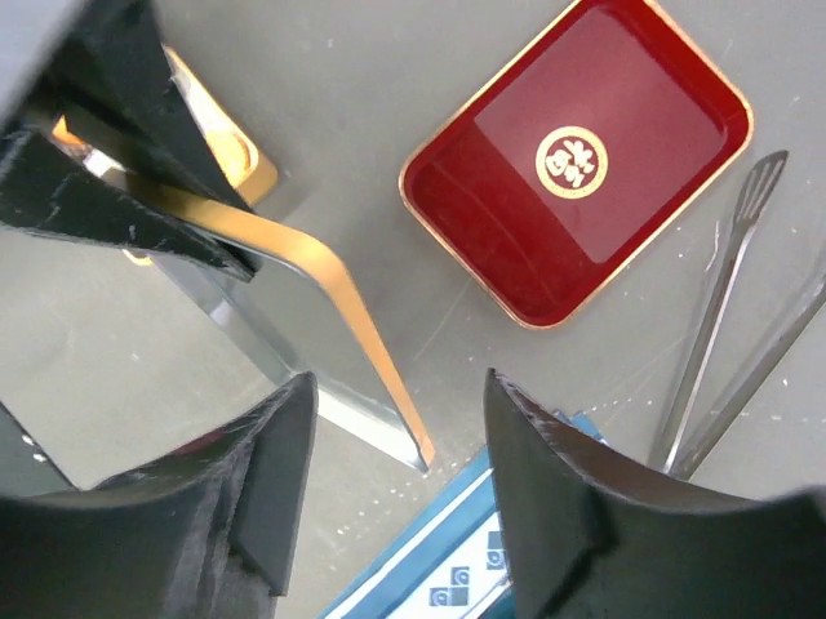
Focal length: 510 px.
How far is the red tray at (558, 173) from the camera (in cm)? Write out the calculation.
Physical size ≈ 24.1 cm
Edge pixels: (462, 263), (693, 44)
Size in the image = √((693 − 462)² + (263 − 44)²) = 318 px
Distance from the camera = focal length × physical size ÷ size in the image = 510 × 24.1 ÷ 318 = 38.7 cm
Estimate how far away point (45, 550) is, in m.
0.042
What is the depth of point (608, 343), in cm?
39.4
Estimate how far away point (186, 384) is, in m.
0.390
